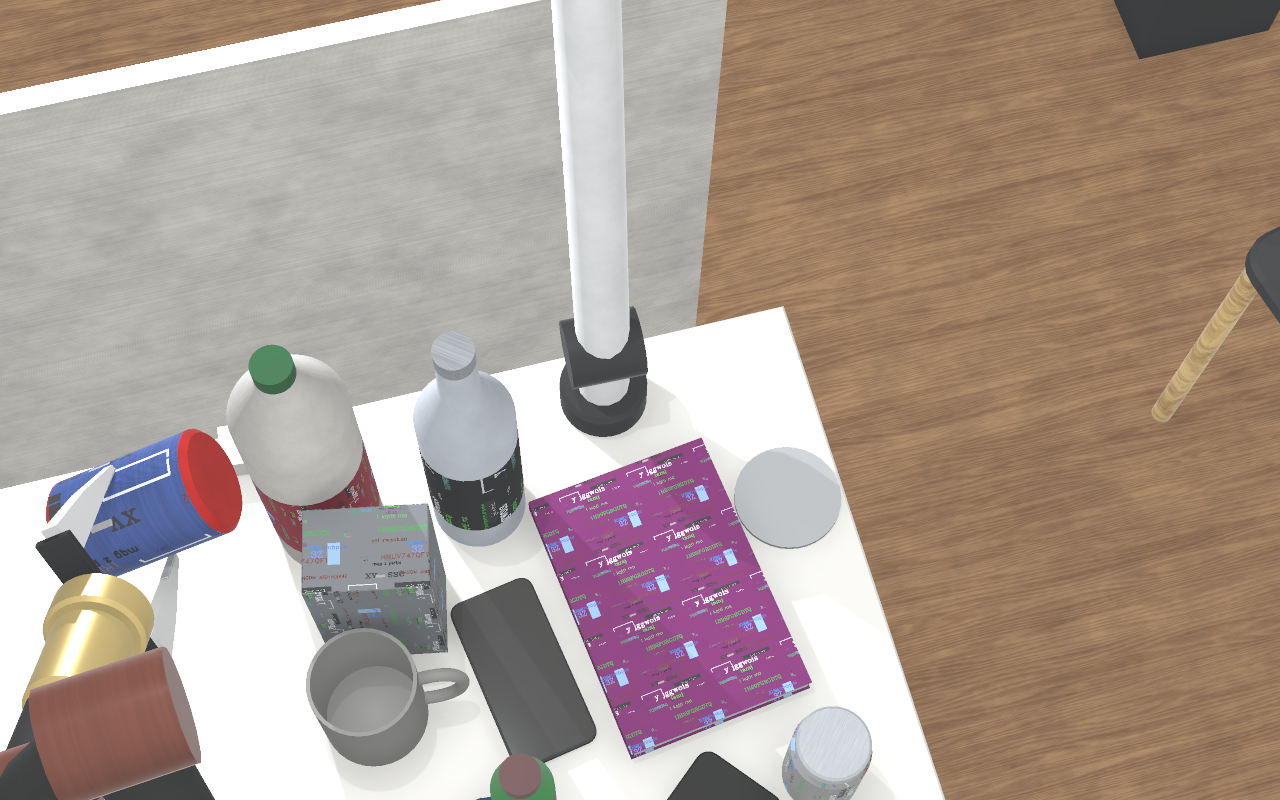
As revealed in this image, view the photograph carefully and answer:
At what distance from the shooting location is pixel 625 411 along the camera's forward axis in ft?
5.229

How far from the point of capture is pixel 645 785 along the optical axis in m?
1.506

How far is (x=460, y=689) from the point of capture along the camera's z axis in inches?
58.53

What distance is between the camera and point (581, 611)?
154.3 centimetres

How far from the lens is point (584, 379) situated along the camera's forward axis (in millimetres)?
1524

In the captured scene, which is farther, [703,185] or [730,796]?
[703,185]

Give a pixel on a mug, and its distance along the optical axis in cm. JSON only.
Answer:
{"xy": [373, 695], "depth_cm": 152.7}

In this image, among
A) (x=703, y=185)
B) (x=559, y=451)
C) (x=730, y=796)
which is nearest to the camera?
(x=730, y=796)

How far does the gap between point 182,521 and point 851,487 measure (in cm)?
147.9

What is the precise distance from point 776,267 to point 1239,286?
0.689m

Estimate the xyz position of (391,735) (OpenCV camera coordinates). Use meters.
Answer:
(-0.186, 0.251, 1.441)

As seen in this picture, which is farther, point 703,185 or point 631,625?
point 703,185

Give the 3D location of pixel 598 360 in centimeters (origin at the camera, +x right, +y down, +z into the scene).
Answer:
(-3.3, -3.1, 151.5)

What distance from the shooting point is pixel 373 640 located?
1.469 metres

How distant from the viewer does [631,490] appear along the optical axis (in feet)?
5.198

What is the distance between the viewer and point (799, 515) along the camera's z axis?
62.71 inches

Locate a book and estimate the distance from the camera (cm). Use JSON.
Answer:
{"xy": [668, 597], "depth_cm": 154.9}

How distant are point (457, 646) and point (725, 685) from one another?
0.713 ft

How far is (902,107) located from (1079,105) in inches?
10.38
